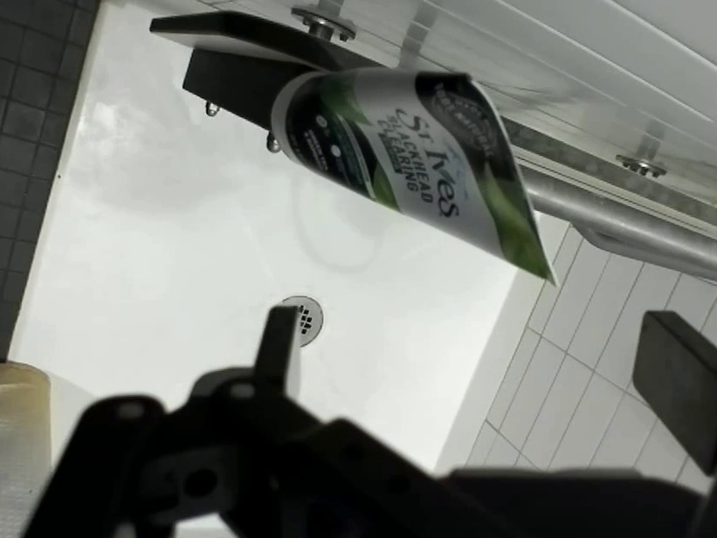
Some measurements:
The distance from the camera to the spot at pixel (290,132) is 30.1 centimetres.
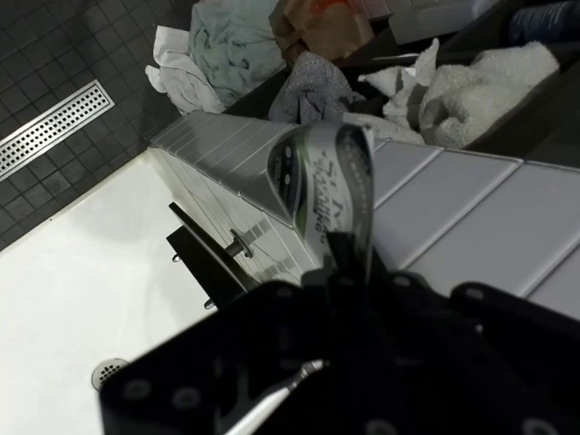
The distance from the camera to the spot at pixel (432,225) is 32.9 centimetres.
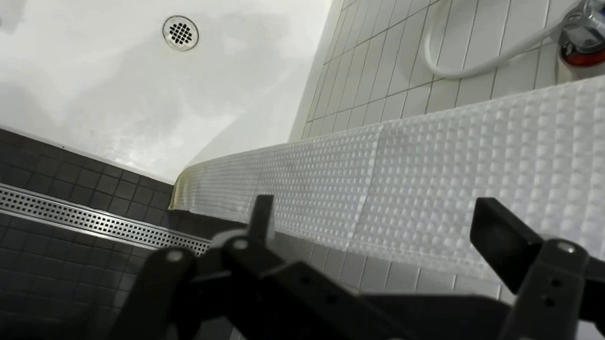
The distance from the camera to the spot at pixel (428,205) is 27.8 centimetres.
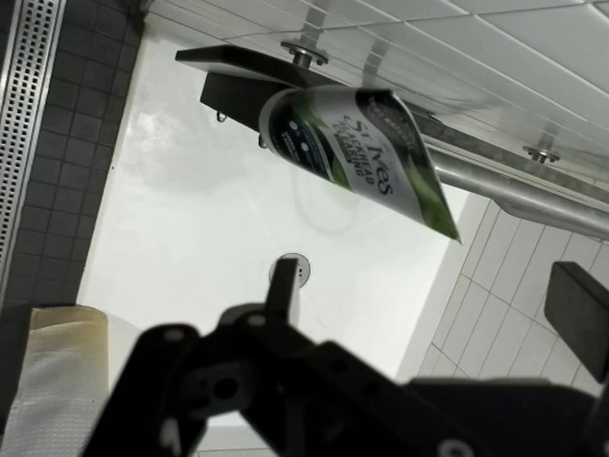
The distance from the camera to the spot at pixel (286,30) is 54.7 centimetres.
